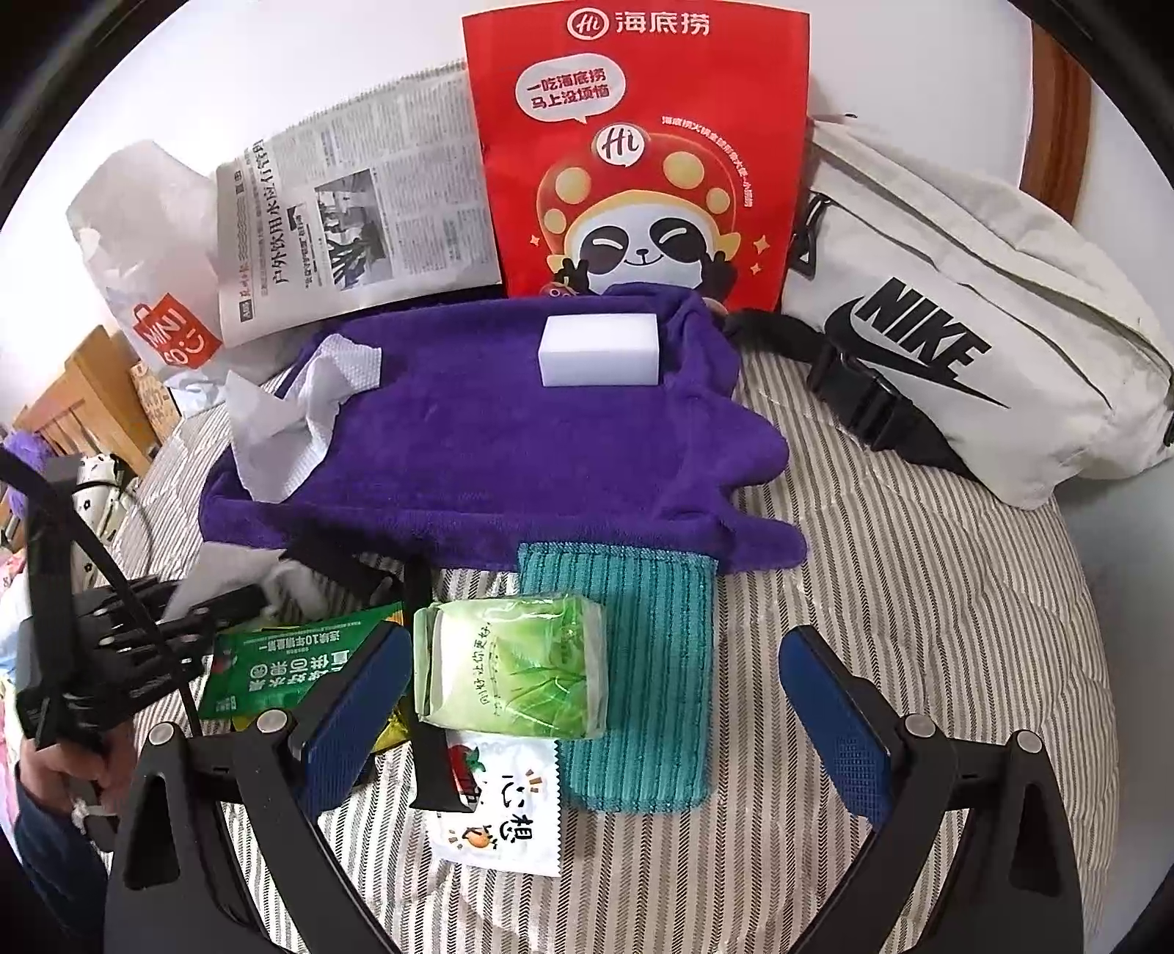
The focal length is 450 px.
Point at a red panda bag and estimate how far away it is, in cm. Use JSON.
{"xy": [642, 133], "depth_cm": 23.2}
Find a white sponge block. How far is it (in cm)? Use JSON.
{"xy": [585, 349], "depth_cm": 28.6}
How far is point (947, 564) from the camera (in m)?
0.21
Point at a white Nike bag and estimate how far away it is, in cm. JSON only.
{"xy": [939, 276], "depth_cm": 20.3}
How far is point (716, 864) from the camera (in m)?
0.14
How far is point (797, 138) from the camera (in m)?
0.21
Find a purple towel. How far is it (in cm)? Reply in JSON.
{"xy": [458, 461], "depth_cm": 27.6}
